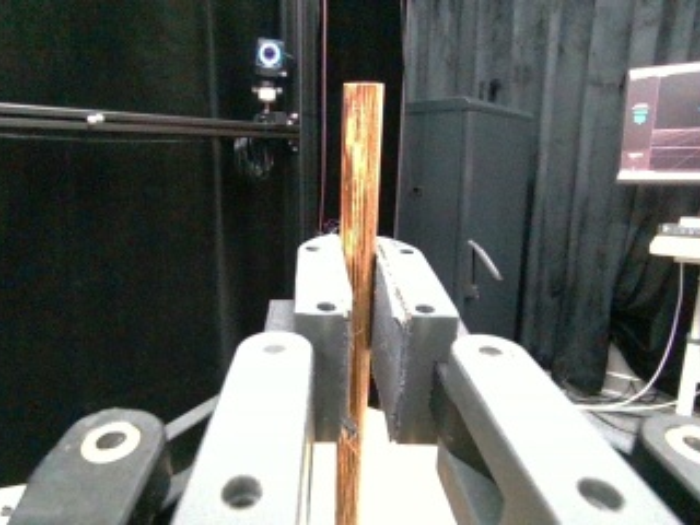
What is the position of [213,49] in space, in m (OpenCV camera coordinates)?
(-0.354, -0.552, 1.202)

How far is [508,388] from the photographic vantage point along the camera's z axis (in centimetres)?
6.6

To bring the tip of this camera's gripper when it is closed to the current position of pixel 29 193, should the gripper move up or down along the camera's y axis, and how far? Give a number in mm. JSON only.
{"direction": "up", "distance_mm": 145}

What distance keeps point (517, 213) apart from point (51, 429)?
163.9 centimetres

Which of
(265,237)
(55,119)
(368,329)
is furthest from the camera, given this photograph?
(265,237)

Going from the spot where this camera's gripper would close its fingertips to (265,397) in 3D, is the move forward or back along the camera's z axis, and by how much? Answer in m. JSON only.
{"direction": "back", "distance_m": 0.053}

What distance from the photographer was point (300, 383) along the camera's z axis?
0.06 meters

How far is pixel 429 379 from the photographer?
0.08 meters

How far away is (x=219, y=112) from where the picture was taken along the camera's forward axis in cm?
124.6

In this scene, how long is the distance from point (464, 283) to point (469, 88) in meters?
0.99

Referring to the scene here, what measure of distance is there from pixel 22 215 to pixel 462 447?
1.07m

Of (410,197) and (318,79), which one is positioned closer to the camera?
(318,79)

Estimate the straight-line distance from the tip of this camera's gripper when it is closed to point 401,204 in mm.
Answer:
1512

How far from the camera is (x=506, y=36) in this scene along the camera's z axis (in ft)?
6.46

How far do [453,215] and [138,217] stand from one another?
0.93m

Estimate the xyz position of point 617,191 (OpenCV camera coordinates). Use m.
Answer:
(0.984, -0.263, 1.820)

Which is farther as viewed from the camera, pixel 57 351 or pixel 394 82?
pixel 394 82

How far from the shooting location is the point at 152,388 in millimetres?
1206

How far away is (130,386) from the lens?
1.15m

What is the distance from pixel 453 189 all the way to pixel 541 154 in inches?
26.39

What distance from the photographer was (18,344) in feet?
3.05

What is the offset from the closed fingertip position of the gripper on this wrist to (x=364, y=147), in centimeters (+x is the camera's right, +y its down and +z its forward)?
(0.2, -2.8, -2.2)

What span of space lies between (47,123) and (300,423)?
1022mm

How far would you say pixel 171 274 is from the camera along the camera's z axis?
1206 mm

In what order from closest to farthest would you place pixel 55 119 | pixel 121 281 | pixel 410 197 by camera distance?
pixel 55 119
pixel 121 281
pixel 410 197

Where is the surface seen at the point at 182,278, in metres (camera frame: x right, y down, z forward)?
(-0.446, 0.044, 1.237)
